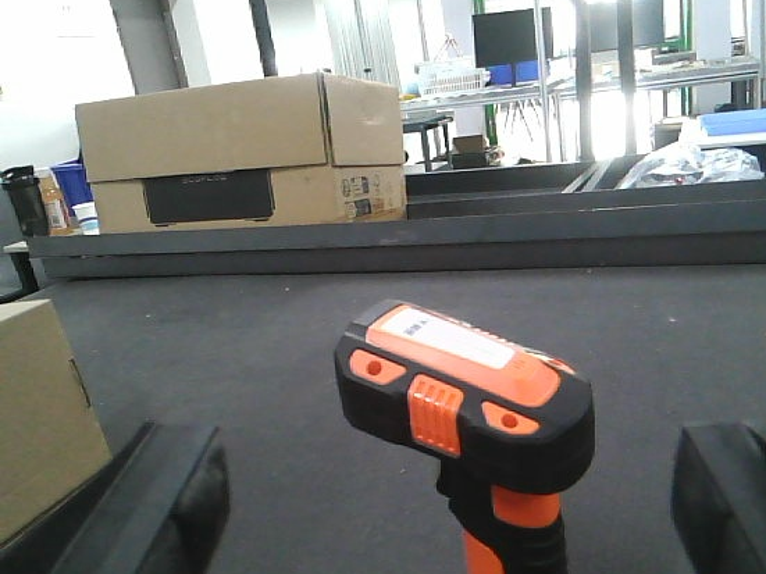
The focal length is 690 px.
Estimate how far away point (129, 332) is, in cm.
91.8
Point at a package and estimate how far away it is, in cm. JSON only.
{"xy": [298, 150], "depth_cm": 103.4}
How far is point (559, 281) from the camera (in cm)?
87.6
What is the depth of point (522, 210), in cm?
115.5
